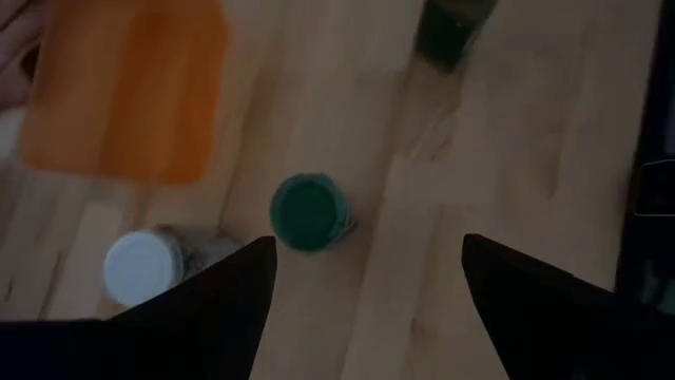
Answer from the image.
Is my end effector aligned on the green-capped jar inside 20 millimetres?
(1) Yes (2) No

(2) No

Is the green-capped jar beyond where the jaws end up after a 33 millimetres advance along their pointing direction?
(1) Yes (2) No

(1) Yes

